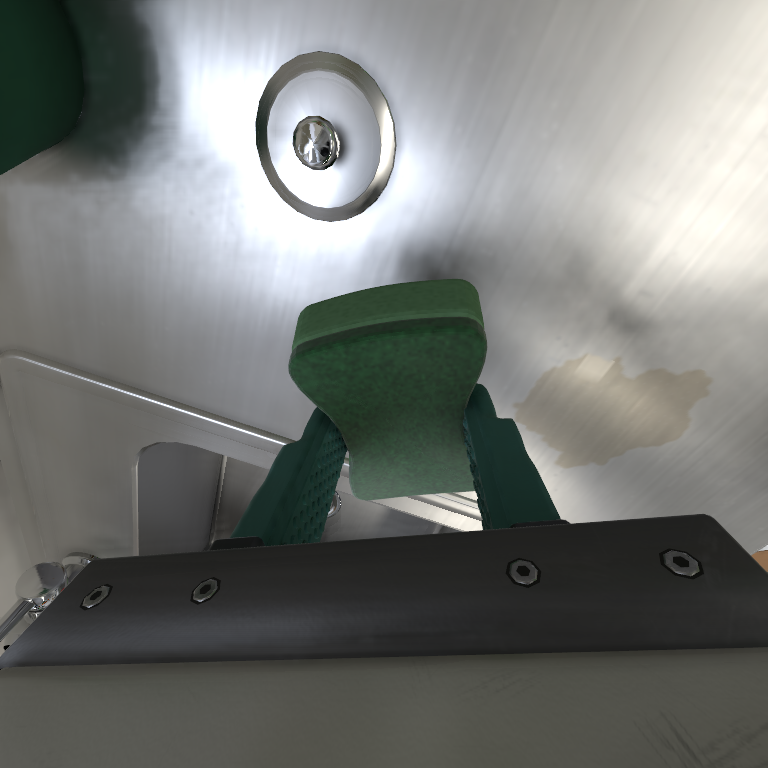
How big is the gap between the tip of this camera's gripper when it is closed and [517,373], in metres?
0.12

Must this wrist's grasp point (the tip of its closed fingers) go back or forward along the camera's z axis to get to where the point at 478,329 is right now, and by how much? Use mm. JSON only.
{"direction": "back", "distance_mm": 45}

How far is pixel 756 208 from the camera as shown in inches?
6.98

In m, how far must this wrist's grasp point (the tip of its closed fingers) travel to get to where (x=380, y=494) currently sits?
0.05

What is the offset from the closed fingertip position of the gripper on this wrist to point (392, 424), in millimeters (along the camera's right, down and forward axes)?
(-4, 2, -15)

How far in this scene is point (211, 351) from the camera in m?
0.25

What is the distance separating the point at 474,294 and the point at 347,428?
0.06 meters

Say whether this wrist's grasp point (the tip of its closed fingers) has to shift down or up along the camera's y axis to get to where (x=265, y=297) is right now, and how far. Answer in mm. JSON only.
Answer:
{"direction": "up", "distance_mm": 65}

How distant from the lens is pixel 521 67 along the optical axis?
0.16 metres

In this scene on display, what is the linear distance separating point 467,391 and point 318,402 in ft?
0.16

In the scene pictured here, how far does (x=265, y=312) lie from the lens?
229 mm

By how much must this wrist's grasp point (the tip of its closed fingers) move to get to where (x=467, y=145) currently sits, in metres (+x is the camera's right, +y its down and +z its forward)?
(0.032, -0.125, 0.023)

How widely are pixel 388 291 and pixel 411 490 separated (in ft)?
0.31

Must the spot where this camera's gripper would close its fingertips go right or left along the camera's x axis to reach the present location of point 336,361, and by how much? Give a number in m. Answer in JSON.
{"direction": "left", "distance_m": 0.022}

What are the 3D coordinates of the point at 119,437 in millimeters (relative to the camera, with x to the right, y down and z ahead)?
(-211, 43, 295)

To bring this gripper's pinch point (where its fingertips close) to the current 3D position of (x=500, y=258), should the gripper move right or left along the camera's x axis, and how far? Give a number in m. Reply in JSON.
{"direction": "right", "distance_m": 0.056}

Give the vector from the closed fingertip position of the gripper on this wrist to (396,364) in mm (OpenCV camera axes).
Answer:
(-3, -19, -36)

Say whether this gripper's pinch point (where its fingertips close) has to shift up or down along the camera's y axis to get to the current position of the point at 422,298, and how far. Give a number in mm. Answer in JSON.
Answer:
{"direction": "up", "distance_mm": 40}

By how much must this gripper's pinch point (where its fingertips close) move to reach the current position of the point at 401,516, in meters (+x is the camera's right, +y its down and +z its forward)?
(0.020, 0.192, 0.419)

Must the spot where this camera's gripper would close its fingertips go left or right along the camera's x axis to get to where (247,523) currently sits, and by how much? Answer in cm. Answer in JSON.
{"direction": "left", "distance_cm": 4.1}
